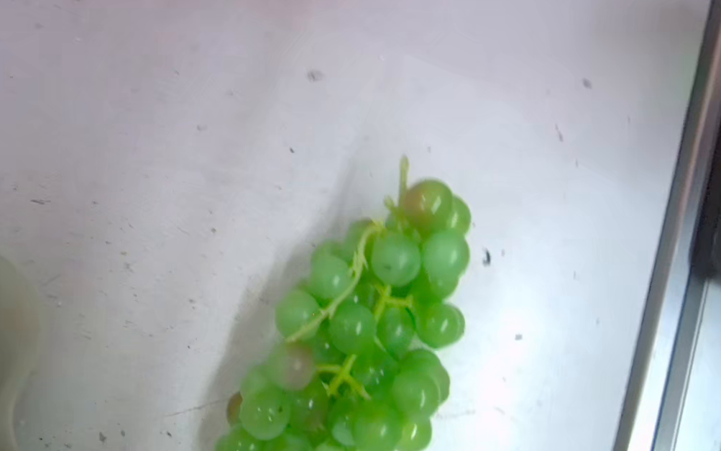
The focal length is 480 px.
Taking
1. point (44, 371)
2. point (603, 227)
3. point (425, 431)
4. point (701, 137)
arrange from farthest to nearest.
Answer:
point (701, 137)
point (603, 227)
point (44, 371)
point (425, 431)

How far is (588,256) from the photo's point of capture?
0.816 ft

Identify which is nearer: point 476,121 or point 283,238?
point 283,238

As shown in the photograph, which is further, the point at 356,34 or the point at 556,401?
the point at 356,34

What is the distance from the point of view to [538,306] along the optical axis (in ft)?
0.781

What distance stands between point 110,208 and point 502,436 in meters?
0.209

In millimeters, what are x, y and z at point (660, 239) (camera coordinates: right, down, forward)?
(141, 9, 256)

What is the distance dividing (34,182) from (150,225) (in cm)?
6.3

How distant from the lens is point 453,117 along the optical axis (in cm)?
26.1

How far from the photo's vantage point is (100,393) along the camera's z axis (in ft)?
0.650

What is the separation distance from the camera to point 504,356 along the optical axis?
0.751 ft

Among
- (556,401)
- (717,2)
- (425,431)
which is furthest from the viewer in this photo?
(717,2)

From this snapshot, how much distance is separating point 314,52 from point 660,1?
184mm

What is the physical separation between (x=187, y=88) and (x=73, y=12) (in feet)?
0.248

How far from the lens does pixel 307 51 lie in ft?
0.859

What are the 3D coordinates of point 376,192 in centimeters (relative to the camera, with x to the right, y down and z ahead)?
(0.6, -1.4, 24.4)

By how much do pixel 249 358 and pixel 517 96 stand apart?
182 millimetres

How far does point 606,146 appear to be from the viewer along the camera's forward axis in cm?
26.7

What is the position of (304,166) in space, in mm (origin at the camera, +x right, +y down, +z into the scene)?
(-29, -26, 243)

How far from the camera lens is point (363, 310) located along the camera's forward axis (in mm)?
182

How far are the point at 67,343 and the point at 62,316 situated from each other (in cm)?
1.3

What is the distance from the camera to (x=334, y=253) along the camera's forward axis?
18.8 centimetres

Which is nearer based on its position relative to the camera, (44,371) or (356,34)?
(44,371)
